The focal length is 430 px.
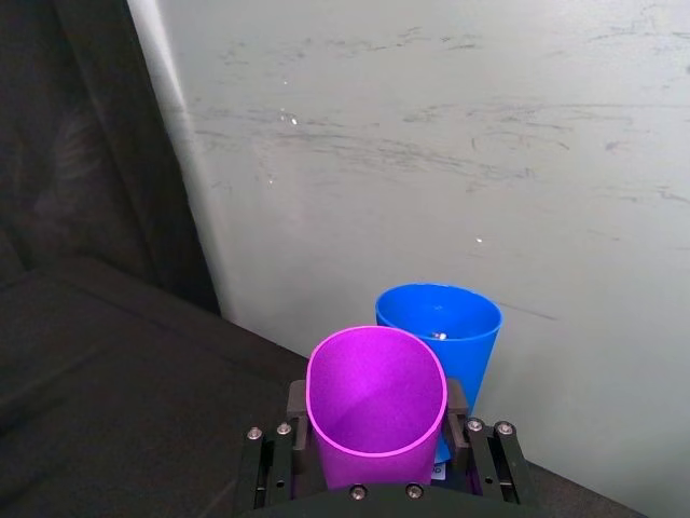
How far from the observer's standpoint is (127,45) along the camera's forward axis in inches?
29.05

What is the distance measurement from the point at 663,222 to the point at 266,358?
0.434 metres

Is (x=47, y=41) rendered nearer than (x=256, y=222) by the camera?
Yes

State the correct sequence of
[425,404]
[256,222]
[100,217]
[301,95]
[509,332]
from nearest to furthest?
[425,404]
[509,332]
[301,95]
[100,217]
[256,222]

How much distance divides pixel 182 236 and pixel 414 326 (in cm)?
76.3

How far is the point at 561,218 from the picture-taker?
1.599 ft

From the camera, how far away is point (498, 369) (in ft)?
2.118

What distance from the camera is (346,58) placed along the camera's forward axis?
1.893ft

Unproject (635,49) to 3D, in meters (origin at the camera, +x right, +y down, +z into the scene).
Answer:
(0.264, -0.191, 0.381)

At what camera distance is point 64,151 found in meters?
0.699

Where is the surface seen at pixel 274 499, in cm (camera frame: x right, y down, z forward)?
(-1.9, 6.7, 11.7)

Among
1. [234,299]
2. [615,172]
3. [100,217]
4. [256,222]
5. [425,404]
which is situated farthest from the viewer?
[234,299]

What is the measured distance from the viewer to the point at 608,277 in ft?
1.582

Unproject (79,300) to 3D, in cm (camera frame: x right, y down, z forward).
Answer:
(-38.3, 5.9, 60.8)

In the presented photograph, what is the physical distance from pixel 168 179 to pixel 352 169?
16.20 inches

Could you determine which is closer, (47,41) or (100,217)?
(47,41)

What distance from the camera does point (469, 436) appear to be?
14.0 cm

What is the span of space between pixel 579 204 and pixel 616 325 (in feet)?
0.513

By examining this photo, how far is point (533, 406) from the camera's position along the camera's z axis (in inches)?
24.93

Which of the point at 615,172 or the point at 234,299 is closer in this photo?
the point at 615,172

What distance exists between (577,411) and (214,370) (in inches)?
19.39

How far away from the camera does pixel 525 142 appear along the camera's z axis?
477 millimetres

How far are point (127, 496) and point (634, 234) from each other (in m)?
0.537
